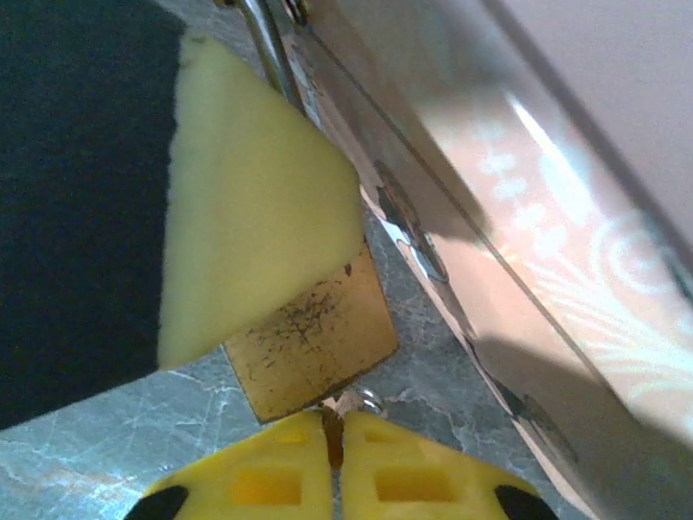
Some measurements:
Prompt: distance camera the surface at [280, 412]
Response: approx. 7.7 centimetres

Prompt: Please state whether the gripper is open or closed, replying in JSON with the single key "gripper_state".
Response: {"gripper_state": "closed"}

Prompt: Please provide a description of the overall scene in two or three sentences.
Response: A pair of yellow gripper jaws is positioned beside a worn, gold-coloured padlock on a grey, marble-patterned surface. A yellow, sponge-like object with a dark face partly covers the padlock. To the right stands a shiny pink container with a pale decorative pattern.

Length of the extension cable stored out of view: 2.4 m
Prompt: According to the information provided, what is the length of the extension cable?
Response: The extension cable is 2.4 m long.

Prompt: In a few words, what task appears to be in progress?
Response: Manipulating a padlock.

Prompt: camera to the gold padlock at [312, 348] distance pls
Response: approx. 7.9 centimetres

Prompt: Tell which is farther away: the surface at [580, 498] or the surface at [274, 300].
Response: the surface at [580, 498]

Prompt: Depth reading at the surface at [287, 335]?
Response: approx. 7.7 centimetres

